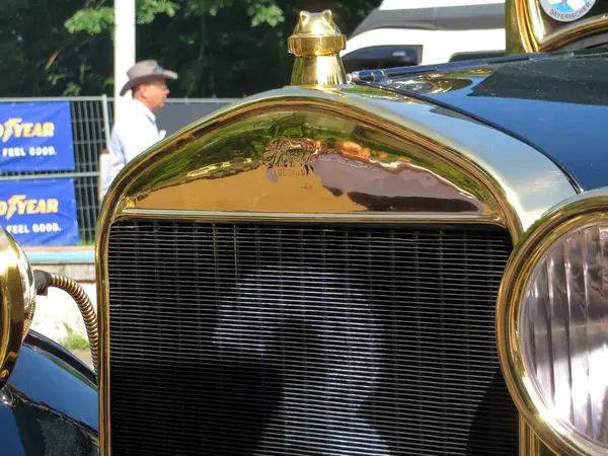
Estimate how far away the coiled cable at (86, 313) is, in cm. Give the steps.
Edge pixels: (33, 270), (98, 356)
Real size ≈ 26.3 cm
Apparent size = √((98 - 33)² + (356 - 270)²) = 108 px
Focal length ≈ 1050 px
Depth = focal length · real size / apparent size = 1050 · 26.3 / 108 = 255.7 cm
